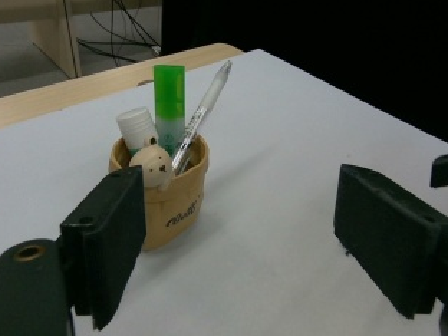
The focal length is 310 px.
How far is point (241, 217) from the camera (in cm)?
30.4
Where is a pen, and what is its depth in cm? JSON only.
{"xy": [204, 109], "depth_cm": 26.0}
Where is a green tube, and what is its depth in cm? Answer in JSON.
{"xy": [168, 108], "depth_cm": 24.6}
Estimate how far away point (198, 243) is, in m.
0.28
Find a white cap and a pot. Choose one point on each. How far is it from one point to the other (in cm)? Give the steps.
White cap: at (137, 128), depth ≈ 23.0 cm
Pot: at (167, 197), depth ≈ 22.6 cm
Gap in the image plane ≈ 5.5 cm
Depth gap = 23.0 - 22.6 = 0.4 cm
Total distance = √(gap in the image plane² + depth gap²) = √(5.5² + 0.4²) = 5.5 cm
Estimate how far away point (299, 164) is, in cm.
37.4
